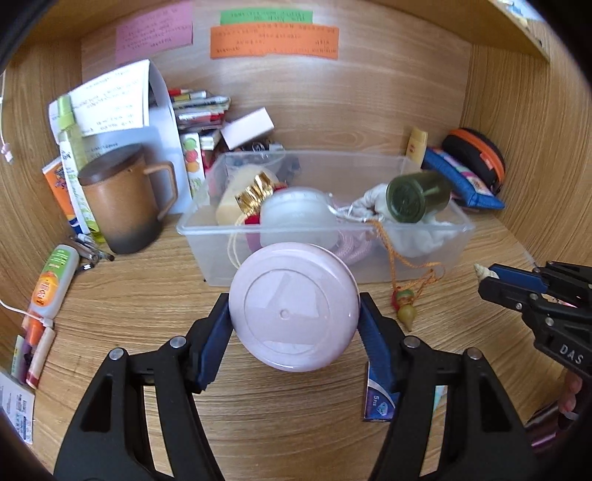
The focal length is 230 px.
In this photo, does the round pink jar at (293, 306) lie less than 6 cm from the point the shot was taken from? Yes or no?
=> no
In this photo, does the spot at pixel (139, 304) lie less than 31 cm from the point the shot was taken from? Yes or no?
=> yes
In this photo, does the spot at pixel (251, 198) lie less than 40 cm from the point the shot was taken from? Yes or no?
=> yes
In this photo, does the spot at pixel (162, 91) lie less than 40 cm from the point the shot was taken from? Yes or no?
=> yes
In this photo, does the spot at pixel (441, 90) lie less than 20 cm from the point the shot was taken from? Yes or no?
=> no
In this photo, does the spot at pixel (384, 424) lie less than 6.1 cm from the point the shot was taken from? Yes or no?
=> no
